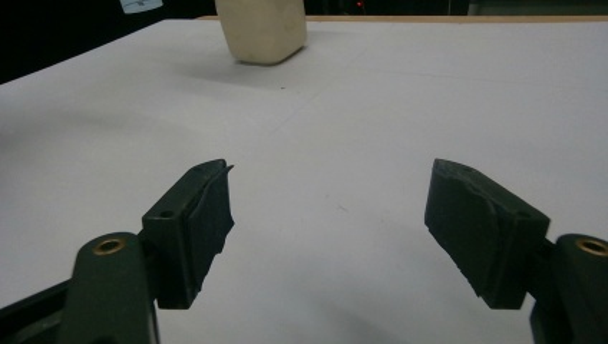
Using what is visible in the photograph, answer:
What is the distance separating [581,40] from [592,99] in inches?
4.34

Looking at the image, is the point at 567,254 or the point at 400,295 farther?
the point at 400,295

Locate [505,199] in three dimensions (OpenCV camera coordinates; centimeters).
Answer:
(4.7, 0.7, 7.2)

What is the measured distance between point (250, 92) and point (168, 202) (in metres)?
0.258

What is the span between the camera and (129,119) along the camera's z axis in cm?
31.5

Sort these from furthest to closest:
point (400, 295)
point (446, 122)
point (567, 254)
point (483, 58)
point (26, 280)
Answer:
point (483, 58) → point (446, 122) → point (26, 280) → point (400, 295) → point (567, 254)

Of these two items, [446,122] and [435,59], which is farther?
[435,59]

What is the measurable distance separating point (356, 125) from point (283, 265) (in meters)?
0.128

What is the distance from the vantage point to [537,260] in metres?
0.066

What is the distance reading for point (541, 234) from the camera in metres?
0.065

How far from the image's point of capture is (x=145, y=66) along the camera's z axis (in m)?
0.441

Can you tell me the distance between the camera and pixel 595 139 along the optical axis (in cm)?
18.6

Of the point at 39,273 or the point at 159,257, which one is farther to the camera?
the point at 39,273

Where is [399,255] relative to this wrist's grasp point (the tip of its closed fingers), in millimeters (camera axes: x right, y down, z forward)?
(37, 34, 37)

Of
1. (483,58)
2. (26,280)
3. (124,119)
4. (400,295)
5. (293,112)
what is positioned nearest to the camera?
(400,295)

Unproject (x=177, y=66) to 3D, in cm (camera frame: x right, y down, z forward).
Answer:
(-16.9, -14.1, 41.6)

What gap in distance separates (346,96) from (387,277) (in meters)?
0.177

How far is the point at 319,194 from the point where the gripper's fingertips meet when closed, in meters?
0.078

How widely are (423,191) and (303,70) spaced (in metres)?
0.211

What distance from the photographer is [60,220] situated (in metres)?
0.210

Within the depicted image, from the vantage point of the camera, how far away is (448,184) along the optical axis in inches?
3.40

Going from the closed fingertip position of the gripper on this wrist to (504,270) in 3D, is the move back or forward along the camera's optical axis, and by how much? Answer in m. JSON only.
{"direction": "back", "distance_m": 0.043}

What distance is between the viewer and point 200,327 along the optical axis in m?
0.138

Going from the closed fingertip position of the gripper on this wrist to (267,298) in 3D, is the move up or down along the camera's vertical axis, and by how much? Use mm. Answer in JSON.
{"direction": "down", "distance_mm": 52}

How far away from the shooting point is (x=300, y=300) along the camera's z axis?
0.461ft

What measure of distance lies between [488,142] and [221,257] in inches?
7.01

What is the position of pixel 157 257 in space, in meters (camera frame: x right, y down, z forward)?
(-0.033, 0.019, 0.070)
